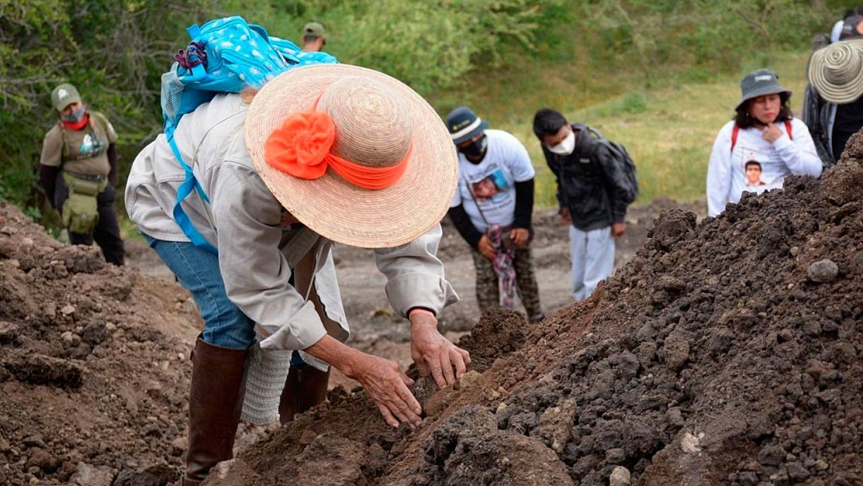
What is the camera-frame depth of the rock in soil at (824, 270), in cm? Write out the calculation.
Opposite edges: (806, 270), (839, 270)
Real span parallel to the image plane ≈ 8.3 cm
Span in pixels = 839 − 806 = 33 px
Focal length ≈ 1070 px
Distance = focal length × real span / span in pixels = 1070 × 8.3 / 33 = 269.1 cm
